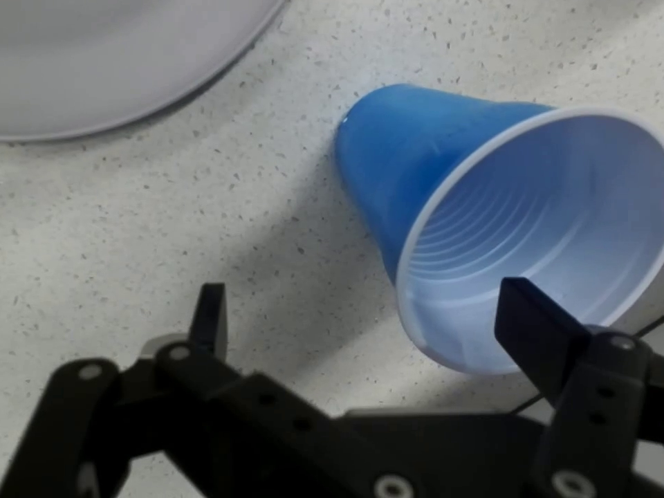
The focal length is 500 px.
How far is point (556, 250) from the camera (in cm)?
19.2
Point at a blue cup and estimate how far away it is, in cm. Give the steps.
Position in the image: (575, 178)
Edge pixels: (485, 373), (517, 102)
Apparent size = √((517 − 485)² + (373 − 102)²) = 273 px
True size ≈ 9.1 cm
Distance = focal length × true size / apparent size = 500 × 9.1 / 273 = 16.7 cm
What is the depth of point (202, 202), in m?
0.25
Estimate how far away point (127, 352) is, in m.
0.28
